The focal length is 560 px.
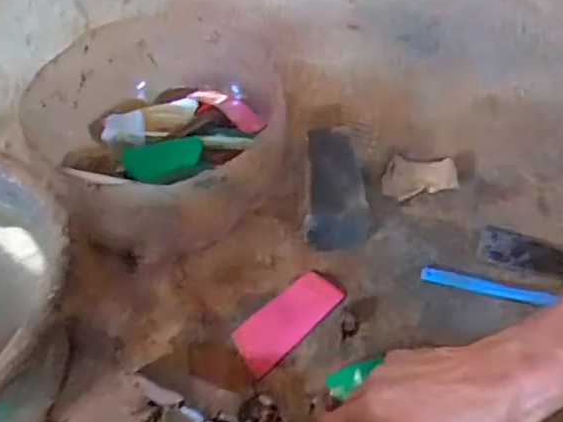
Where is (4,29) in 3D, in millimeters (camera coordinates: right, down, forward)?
(-413, -271, 837)

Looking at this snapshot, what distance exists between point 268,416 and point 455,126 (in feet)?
1.273

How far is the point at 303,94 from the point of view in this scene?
67.3 centimetres

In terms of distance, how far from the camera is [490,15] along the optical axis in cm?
74.3

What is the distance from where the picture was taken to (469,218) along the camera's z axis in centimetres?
57.3

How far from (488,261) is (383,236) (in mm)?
102

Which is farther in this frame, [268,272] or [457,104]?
[457,104]

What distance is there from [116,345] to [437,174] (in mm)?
361

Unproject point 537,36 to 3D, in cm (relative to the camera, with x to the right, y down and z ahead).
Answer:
(32.9, -22.5, 73.2)

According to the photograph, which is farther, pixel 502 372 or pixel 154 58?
pixel 154 58

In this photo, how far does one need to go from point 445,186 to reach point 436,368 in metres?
0.259

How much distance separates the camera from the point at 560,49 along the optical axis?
726 mm

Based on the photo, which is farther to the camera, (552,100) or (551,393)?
(552,100)

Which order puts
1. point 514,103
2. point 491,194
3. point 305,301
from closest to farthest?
point 305,301 < point 491,194 < point 514,103

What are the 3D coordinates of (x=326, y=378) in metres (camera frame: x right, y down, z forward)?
(0.038, 0.142, 0.475)

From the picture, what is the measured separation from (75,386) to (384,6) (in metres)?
0.631

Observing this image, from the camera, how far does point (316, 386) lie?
479mm

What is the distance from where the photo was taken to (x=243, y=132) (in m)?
0.609

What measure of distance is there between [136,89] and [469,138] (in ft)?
1.274

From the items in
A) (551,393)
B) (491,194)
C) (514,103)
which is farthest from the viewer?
(514,103)

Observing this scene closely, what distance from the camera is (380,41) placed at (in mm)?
763

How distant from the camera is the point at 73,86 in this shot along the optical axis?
59.1 centimetres

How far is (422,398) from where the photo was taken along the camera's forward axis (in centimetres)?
35.9
